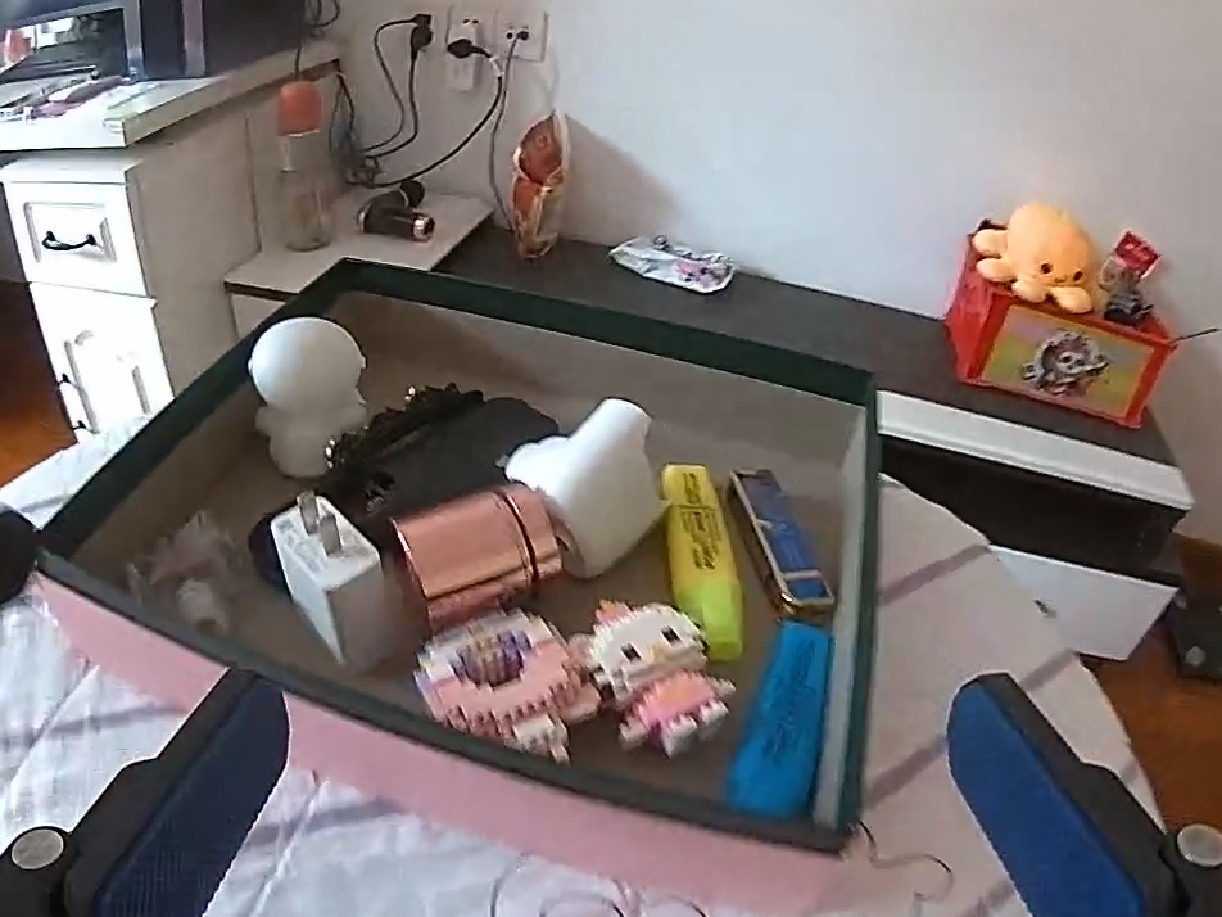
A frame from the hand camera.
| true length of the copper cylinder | 53 mm |
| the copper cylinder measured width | 37 mm |
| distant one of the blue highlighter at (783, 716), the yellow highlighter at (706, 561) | the yellow highlighter |
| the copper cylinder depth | 263 mm |
